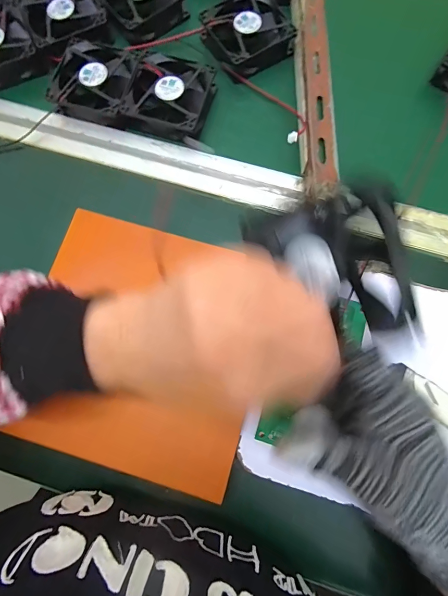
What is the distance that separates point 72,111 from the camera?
13.47 inches

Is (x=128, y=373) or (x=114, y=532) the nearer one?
(x=128, y=373)

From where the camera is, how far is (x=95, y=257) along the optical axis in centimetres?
31.4

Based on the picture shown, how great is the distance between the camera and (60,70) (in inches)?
13.19

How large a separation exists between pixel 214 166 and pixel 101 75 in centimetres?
15.2

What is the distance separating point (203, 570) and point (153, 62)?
43.9 centimetres

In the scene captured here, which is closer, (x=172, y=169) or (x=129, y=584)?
(x=129, y=584)

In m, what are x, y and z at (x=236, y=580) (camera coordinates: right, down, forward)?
(0.008, 0.172, 0.196)

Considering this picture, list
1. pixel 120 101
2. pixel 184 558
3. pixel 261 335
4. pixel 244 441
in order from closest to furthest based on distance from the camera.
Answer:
pixel 261 335, pixel 184 558, pixel 244 441, pixel 120 101

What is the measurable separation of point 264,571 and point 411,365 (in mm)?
292

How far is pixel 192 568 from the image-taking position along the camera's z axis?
194 mm

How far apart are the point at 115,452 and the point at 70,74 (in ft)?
1.206

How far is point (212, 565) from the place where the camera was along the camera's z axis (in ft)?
0.655

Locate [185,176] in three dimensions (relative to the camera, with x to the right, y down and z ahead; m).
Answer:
(-0.040, -0.126, 0.329)

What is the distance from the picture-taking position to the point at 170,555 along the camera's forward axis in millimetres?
197

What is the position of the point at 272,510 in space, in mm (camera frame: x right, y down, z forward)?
(47, 207, 313)

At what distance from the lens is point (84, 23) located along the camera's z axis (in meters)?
0.350

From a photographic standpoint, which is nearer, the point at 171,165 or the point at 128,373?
the point at 128,373

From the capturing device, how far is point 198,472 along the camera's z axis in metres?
0.249

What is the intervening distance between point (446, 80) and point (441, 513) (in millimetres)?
413

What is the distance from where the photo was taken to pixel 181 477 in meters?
0.247

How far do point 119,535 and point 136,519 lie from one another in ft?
0.068

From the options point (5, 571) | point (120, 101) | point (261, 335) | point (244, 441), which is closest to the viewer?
point (261, 335)
